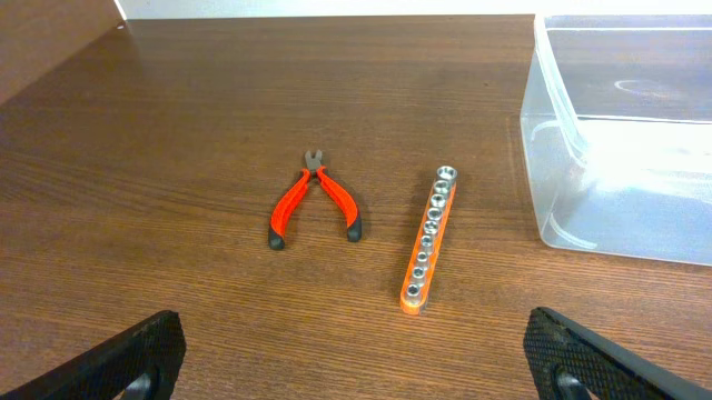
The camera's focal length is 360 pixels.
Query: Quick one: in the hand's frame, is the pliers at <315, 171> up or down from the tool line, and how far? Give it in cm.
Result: In the end effector's frame, the vertical correction needed to align with the pliers at <315, 171> is 4.6 cm down.
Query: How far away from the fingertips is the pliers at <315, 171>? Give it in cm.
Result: The pliers at <315, 171> are 23.6 cm away.
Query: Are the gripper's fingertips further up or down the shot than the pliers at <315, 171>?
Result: In the shot, the gripper's fingertips appear further down.
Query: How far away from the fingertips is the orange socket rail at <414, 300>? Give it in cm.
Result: The orange socket rail at <414, 300> is 14.1 cm away.
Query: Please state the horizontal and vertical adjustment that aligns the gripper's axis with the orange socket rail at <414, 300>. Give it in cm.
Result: To center the orange socket rail at <414, 300> on the tool axis, the gripper moves 3.7 cm to the right and 8.5 cm down.
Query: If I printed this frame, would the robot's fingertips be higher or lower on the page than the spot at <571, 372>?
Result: In the frame, the robot's fingertips appear higher than the spot at <571, 372>.
